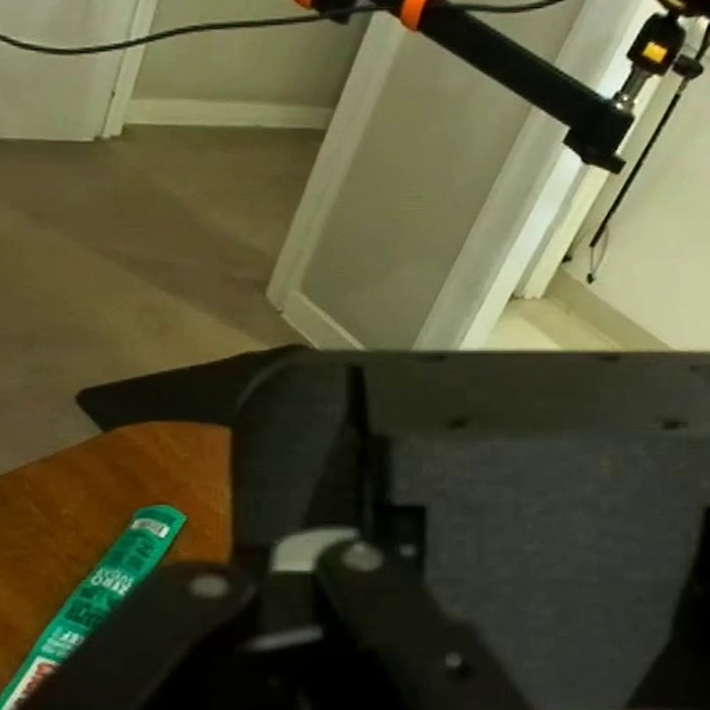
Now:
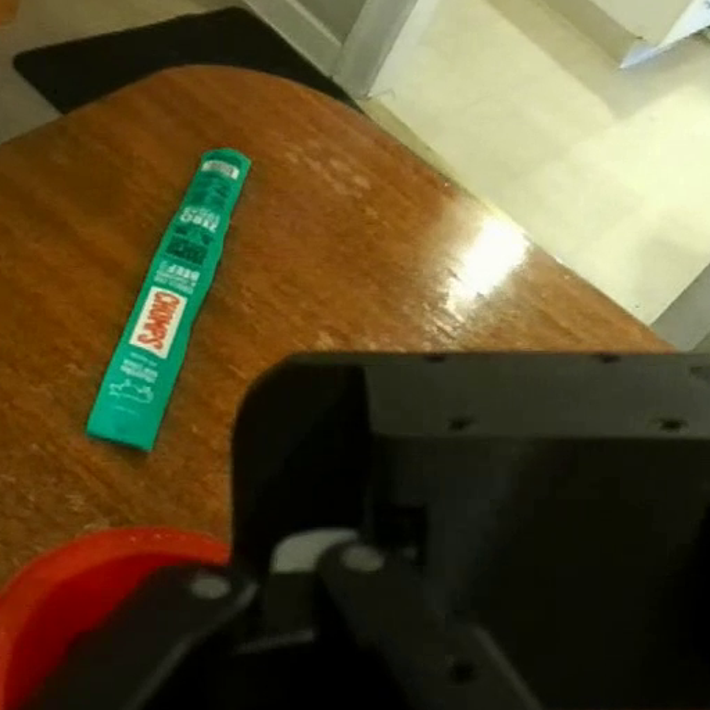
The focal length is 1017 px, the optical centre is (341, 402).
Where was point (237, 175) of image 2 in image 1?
[166, 533]
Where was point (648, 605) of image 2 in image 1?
moved
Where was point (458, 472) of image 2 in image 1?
moved
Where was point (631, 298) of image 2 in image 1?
hidden
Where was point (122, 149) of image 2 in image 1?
[53, 507]
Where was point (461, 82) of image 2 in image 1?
hidden
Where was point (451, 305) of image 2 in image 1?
hidden
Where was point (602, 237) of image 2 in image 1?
hidden
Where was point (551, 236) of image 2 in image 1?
hidden
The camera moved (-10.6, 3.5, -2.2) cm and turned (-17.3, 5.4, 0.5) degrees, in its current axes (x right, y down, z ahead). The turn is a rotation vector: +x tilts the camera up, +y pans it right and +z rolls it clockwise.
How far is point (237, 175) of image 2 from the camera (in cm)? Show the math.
Match in image 1: (166, 533)
Lens distortion: small
Corrected for the turn = (166, 533) rotated by (17.3, -5.4, -0.5) degrees = (63, 225)
Disparity in x = 63 − 237 = -174 px
Pixels from centre = 63 − 341 = -278 px
Depth = (focal length × move right − pixels from centre × move ahead) / disparity = (1017 × (-10.6) − (-278) × (-2.2)) / (-174) = (-10780.2 − 611.6) / (-174) = -11391.8 / (-174) = 65.5 cm
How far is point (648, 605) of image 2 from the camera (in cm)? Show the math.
Match in image 1: it moved, so can't triangulate
Estimated depth ≈ 14.1 cm
